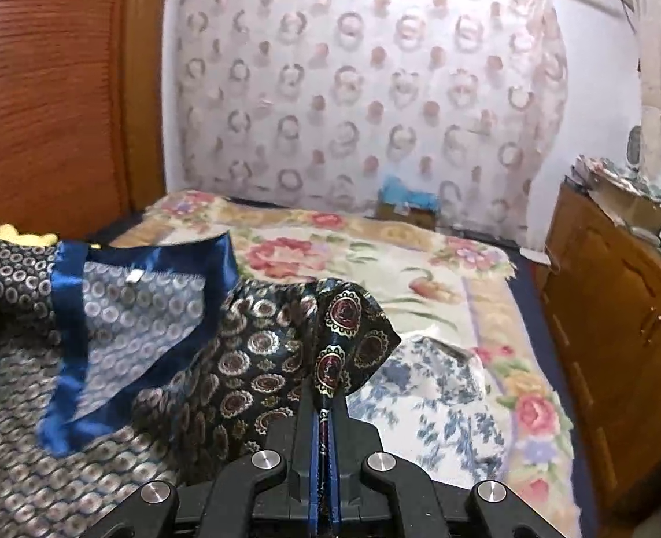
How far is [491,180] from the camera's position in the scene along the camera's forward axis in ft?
5.902

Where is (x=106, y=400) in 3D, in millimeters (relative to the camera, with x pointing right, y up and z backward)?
(-194, -111, -249)

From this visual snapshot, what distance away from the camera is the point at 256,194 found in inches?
85.90

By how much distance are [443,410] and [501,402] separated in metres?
0.451

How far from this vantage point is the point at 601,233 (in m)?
1.245

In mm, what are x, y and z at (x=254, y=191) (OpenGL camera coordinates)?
(-477, 492, -2176)

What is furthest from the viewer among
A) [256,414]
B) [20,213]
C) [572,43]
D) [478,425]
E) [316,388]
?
[572,43]

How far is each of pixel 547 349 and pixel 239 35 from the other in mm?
2163

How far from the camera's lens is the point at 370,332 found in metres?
0.138

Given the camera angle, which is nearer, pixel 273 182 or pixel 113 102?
pixel 113 102

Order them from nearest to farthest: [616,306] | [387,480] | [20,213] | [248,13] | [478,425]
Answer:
[387,480] < [478,425] < [20,213] < [616,306] < [248,13]

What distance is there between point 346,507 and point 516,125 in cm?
203.4

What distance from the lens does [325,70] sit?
177.4 cm

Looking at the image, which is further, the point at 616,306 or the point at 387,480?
the point at 616,306

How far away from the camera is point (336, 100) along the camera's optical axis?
183.9 centimetres

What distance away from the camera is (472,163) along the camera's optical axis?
179.9 cm

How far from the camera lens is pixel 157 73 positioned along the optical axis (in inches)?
69.76

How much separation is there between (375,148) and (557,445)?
5.661 ft

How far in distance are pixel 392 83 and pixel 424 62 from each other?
217 mm

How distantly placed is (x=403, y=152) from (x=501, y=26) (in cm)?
94.9

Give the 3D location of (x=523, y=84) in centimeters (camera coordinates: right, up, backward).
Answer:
(102.9, 100.5, -151.9)

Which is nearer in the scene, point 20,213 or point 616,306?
point 20,213

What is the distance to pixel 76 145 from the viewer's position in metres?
0.954
